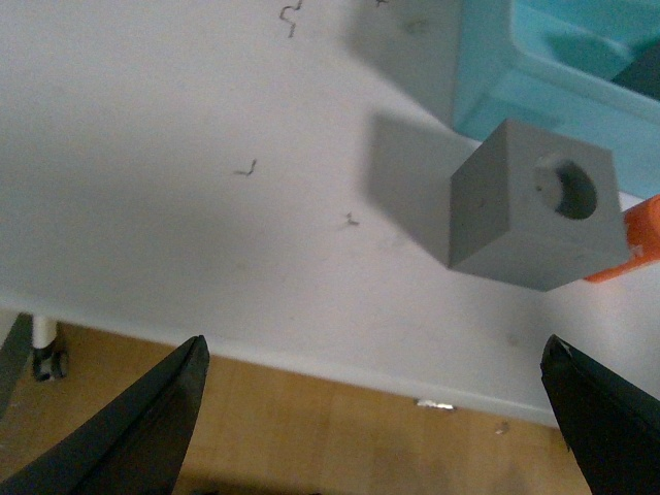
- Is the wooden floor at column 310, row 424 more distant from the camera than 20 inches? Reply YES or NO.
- YES
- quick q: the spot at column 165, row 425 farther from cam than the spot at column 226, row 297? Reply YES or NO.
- NO
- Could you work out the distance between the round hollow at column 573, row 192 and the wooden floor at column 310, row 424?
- I'd say 34.7 inches.
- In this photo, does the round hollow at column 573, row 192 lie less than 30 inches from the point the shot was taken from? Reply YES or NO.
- YES
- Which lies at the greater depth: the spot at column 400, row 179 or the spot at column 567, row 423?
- The spot at column 400, row 179 is more distant.
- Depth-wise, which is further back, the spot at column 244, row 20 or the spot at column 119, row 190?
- The spot at column 244, row 20, by depth.
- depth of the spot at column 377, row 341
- The spot at column 377, row 341 sits about 11.4 inches away.
